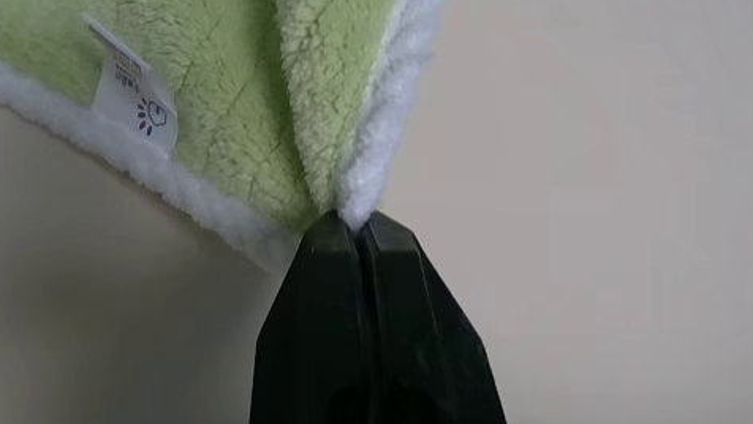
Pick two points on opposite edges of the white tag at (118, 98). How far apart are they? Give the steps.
Real size: about 1.7 cm
Edge pixels: (102, 116), (147, 66)
Size in the image = sqrt((147 - 102)^2 + (116 - 66)^2) = 67 px
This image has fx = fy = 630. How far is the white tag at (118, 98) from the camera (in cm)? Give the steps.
Depth = focal length * real size / size in the image = 630 * 1.7 / 67 = 16.0 cm
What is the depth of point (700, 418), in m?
0.191
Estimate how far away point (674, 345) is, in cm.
19.2
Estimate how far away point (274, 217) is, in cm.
14.1
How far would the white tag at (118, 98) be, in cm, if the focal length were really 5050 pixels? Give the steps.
Depth = focal length * real size / size in the image = 5050 * 1.7 / 67 = 128.1 cm
